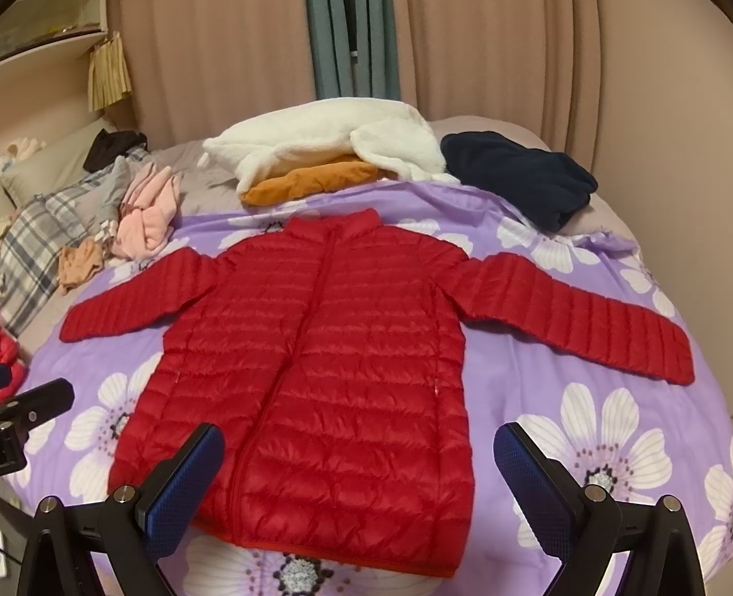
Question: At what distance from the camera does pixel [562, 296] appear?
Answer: About 370mm from the camera.

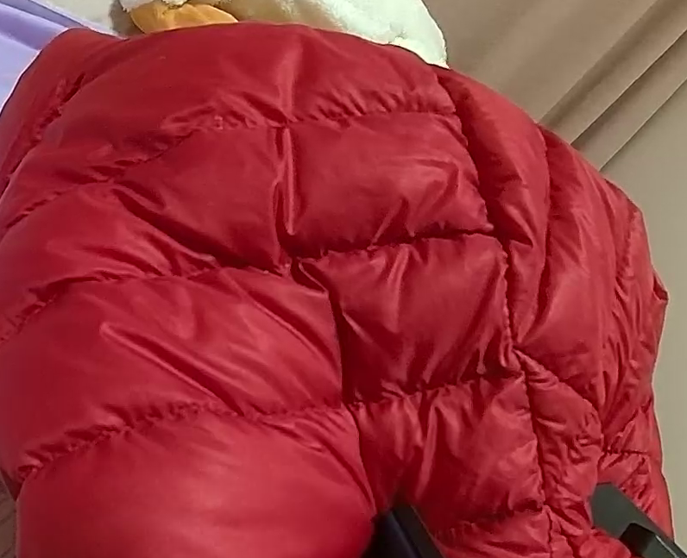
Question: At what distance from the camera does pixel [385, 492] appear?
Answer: About 110mm from the camera.

